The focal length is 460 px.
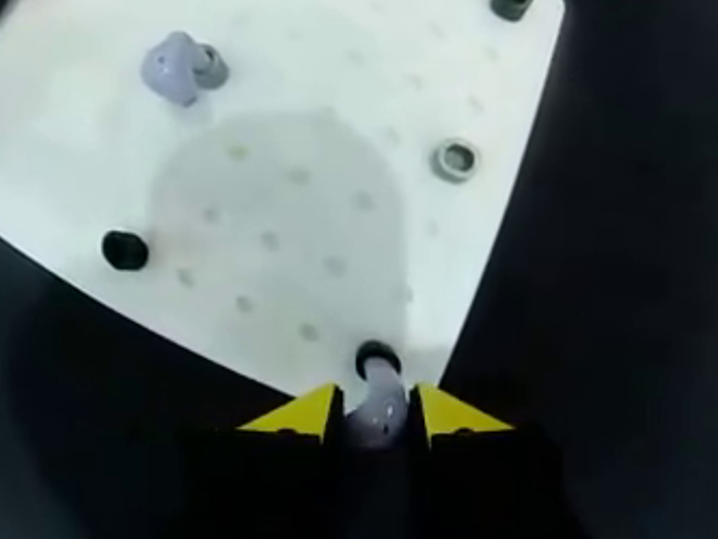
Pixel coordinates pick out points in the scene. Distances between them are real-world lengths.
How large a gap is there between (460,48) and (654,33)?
0.284 ft

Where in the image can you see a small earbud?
(376, 399)

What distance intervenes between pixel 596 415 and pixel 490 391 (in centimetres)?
4.1

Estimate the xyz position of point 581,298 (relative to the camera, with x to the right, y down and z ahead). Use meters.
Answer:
(0.071, 0.011, 0.134)

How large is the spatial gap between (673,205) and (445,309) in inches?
3.68

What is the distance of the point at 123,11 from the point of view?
0.416 ft

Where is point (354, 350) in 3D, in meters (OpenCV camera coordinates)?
(-0.001, 0.023, 0.129)

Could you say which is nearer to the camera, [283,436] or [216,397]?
[283,436]

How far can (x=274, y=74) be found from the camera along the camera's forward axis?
127mm

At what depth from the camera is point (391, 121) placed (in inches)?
5.01

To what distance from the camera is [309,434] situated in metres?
0.09

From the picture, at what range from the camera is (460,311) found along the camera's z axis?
12.9 centimetres

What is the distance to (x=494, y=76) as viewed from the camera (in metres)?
0.13

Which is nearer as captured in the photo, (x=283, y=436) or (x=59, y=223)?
(x=283, y=436)

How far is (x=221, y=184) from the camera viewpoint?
0.419 ft

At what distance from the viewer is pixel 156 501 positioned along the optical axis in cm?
13.5

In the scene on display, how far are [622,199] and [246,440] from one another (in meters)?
0.13
